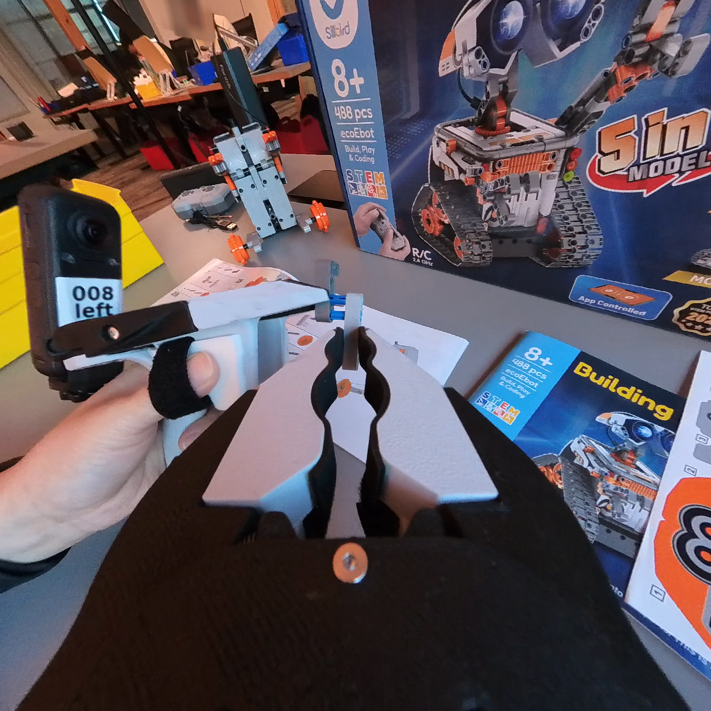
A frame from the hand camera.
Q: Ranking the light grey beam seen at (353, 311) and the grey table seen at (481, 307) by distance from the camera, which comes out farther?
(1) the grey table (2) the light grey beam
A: (1)
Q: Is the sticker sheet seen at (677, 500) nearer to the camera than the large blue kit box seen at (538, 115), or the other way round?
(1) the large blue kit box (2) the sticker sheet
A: (2)
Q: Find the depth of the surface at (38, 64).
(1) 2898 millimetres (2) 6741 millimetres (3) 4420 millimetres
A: (3)
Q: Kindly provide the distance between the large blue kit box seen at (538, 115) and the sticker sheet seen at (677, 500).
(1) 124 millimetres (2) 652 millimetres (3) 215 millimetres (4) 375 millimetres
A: (3)
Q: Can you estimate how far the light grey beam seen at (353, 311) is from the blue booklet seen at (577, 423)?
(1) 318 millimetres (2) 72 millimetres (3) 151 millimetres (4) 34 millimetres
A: (3)
